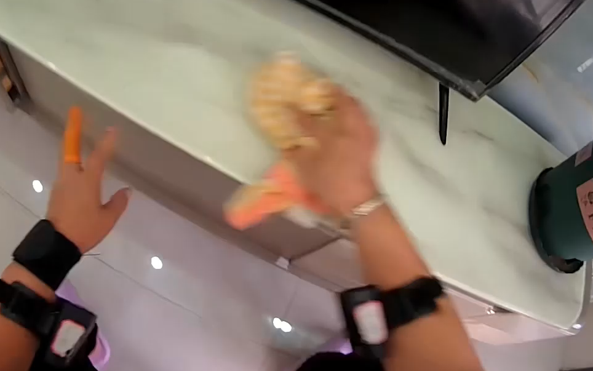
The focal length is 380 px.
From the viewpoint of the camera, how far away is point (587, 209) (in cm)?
40.5

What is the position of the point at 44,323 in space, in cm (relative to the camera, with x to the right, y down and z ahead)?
(-22.4, 14.0, 27.8)

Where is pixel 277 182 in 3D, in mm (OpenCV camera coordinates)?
(-19, -3, 387)

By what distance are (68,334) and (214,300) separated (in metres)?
0.544

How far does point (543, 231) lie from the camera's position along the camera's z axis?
0.495 metres

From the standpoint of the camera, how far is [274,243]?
0.673 m

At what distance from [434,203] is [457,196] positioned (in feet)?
0.134

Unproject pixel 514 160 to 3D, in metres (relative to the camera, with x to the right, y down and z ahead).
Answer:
(0.361, -0.025, 0.553)

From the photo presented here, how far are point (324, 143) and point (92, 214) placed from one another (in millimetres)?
244

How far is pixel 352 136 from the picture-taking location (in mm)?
384

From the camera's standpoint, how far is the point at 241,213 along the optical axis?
1.283ft

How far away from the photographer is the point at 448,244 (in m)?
0.461

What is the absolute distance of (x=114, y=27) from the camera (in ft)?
1.295

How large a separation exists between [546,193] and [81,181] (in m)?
0.632

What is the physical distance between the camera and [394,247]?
0.343 meters

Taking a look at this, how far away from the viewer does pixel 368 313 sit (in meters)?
0.306
